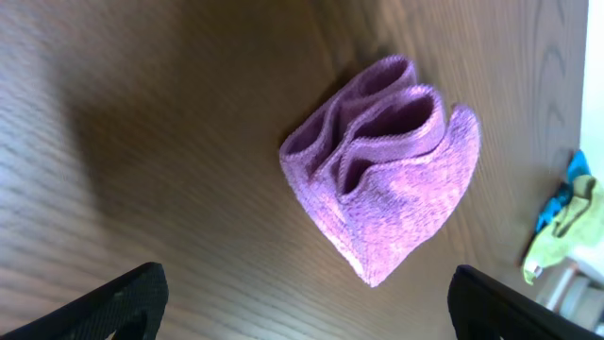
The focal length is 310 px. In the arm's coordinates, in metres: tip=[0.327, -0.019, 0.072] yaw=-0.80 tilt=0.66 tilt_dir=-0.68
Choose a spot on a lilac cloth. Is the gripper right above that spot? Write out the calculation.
Lilac cloth: pixel (378, 164)
Where the gripper would land: (203, 186)
Offset right in the image ≈ 0.079 m
Offset up in the image ≈ 0.010 m
Image right, in the arm's axes = (cos(yaw), sin(yaw)) = (cos(-0.80), sin(-0.80)) = (0.697, -0.717)
Image up, in the arm's axes = (-sin(yaw), cos(yaw)) = (0.717, 0.697)
Move = offset right × image right + offset up × image up = 0.079 × (0.697, -0.717) + 0.010 × (0.717, 0.697) = (0.062, -0.050) m
Goal = tip + move = (0.327, -0.019) + (0.062, -0.050) = (0.389, -0.069) m
Distance to move = √(0.062² + (-0.050)²) = 0.080 m
Lined up (within 0.02 m)? 0.080 ≥ 0.02, so no
